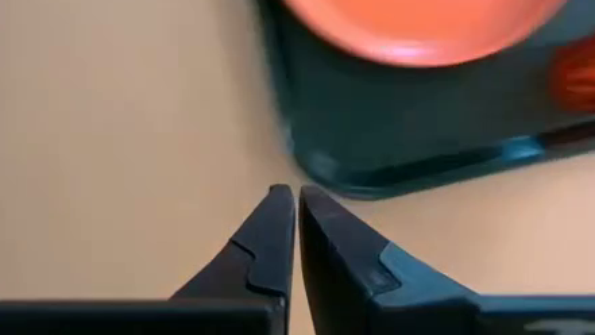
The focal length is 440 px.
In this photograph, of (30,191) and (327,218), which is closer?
(327,218)

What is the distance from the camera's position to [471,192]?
0.373 metres

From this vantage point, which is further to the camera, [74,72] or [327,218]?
[74,72]

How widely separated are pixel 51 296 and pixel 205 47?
0.244 metres

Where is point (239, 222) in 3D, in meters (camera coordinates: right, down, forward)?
(-0.049, 0.045, 0.363)

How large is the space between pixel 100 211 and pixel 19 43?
16.1 cm

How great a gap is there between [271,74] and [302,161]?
7.6cm

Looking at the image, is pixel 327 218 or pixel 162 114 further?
pixel 162 114

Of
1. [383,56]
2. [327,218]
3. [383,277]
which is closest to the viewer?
[383,277]

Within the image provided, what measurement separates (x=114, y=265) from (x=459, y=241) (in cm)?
28.6

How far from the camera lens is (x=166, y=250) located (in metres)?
0.361

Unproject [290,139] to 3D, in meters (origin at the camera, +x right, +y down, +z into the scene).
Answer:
(-0.006, -0.023, 0.361)

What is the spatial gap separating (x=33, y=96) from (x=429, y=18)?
337mm

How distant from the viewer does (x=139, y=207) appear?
1.174 feet

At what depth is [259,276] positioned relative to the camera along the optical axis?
65 mm

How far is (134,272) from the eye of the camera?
36.0cm

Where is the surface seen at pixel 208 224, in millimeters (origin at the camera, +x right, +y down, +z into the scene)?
(-74, 47, 362)

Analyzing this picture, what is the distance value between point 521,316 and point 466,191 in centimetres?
35.6

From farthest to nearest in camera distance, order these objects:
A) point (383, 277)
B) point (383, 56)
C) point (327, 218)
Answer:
point (383, 56) → point (327, 218) → point (383, 277)

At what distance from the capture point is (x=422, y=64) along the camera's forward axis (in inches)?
13.46

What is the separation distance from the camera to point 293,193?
334 millimetres

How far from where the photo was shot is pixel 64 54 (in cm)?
35.4

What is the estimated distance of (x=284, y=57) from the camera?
1.179 ft
